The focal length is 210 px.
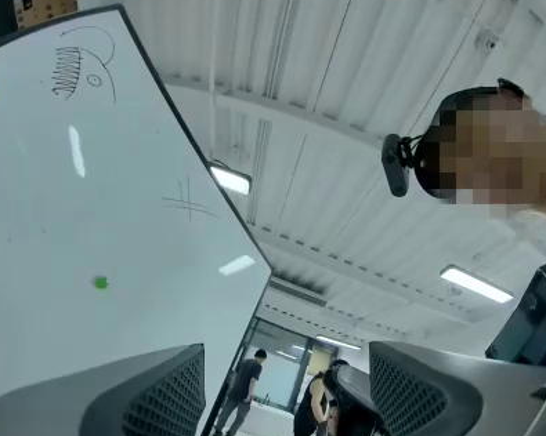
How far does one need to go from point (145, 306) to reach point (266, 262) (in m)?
0.600

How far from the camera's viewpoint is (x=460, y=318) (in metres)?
2.452

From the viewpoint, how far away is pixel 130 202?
18.79 inches

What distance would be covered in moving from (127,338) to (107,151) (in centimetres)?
46.2

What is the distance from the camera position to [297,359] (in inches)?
158.24

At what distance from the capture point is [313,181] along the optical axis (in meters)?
2.039

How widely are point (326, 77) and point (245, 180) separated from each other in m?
1.015

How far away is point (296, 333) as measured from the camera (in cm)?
431.9

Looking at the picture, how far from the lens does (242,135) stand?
195.9 cm

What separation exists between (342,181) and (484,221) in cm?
150.5

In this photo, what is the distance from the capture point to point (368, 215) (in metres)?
2.055

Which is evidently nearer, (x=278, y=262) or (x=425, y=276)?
(x=425, y=276)

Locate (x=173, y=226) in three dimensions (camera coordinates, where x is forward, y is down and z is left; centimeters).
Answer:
(58.5, 2.2, 29.0)

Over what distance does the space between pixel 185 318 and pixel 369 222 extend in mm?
2029

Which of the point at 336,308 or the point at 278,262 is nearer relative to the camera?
the point at 278,262

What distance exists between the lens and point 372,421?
0.462ft

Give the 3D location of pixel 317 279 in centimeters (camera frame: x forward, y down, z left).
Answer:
(329.0, 101.7, -72.7)

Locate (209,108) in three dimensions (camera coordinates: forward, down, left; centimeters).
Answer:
(158.9, -88.8, 51.6)

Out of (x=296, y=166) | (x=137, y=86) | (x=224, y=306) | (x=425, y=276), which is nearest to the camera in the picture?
(x=137, y=86)

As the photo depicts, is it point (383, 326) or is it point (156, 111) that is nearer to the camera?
point (156, 111)

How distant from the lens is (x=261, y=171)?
220.2 cm

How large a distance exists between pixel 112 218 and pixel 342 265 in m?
2.774

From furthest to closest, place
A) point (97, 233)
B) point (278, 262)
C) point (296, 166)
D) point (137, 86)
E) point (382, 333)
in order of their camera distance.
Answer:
point (382, 333), point (278, 262), point (296, 166), point (137, 86), point (97, 233)
